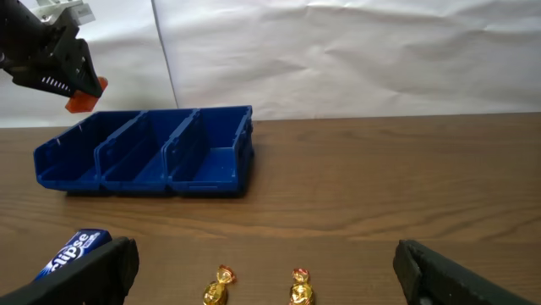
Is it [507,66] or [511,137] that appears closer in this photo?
[511,137]

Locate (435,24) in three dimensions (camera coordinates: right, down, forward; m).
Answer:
(0.301, -0.236, 0.495)

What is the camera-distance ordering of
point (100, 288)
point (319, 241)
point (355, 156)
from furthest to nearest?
point (355, 156)
point (319, 241)
point (100, 288)

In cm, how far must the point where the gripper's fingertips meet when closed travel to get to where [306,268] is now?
20.9

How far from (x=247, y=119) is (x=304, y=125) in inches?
7.71

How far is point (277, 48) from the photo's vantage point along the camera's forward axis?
537 mm

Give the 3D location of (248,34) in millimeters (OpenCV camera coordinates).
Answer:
(-40, -231, 528)

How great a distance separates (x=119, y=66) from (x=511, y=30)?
29.99 inches

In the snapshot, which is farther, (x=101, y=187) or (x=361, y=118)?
(x=361, y=118)

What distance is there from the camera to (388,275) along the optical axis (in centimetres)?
27.2

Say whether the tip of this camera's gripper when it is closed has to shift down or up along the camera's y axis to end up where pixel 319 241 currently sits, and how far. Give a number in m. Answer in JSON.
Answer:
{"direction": "down", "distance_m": 0.067}

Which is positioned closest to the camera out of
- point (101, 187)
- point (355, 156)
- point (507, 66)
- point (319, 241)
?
point (319, 241)

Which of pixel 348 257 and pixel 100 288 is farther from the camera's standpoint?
pixel 348 257

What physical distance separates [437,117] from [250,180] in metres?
0.425

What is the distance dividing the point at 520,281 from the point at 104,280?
1.132 ft

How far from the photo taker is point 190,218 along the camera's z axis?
36.4 cm

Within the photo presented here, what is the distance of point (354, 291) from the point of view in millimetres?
261

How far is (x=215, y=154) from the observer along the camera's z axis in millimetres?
498

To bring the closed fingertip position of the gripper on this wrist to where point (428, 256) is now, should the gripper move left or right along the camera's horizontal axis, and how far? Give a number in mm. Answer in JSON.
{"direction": "right", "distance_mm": 47}

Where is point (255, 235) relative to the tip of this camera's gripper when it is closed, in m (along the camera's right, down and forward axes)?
(-0.016, 0.065, 0.230)

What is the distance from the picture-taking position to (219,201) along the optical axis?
389 mm

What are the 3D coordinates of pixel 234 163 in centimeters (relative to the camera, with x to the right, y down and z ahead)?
(-4.5, 1.1, 36.2)

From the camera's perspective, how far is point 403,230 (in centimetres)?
32.1

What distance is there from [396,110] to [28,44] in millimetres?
604

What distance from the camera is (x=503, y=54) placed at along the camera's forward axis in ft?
1.686

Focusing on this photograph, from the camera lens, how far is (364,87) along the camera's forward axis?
561 millimetres

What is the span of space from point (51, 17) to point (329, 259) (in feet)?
1.446
